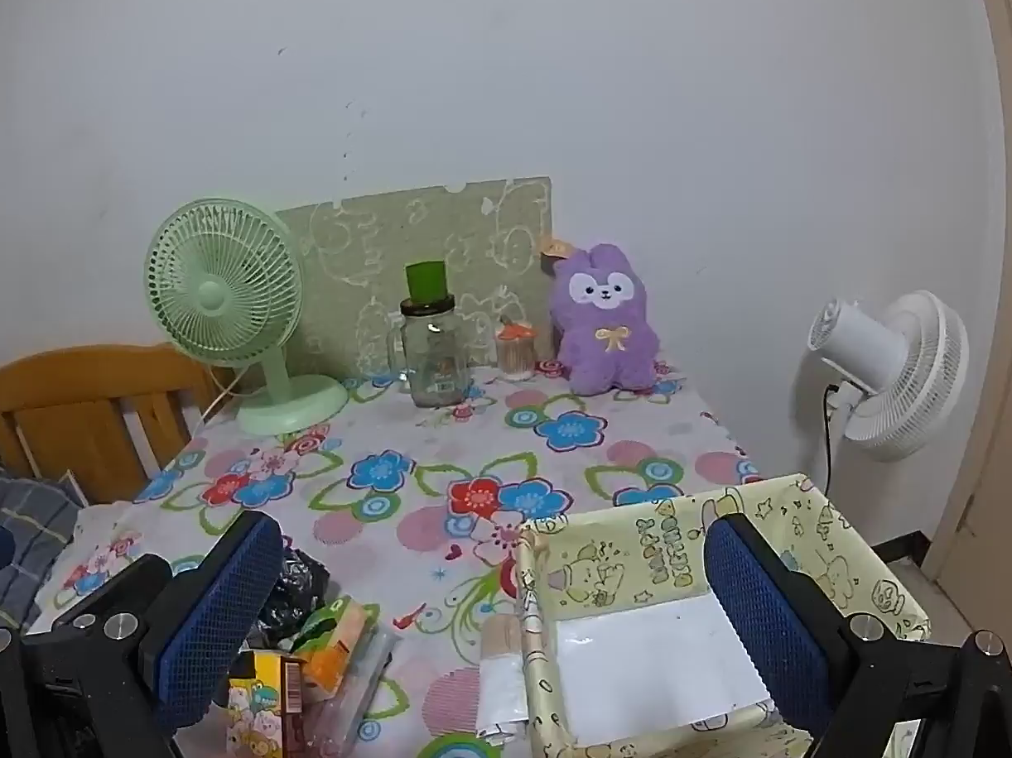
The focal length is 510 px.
**Question:** To put the purple plush toy on the opposite side of the green lid in the camera's view, should it be moved left or right?
**Answer:** left

**Question:** After releasing the purple plush toy, which way in the camera image should the wrist move to get to the green lid, left or right?
**Answer:** left

**Question:** Should the camera swing left or right to bring the wooden headboard at (x=65, y=400) toward the centre of the view?
**Answer:** left

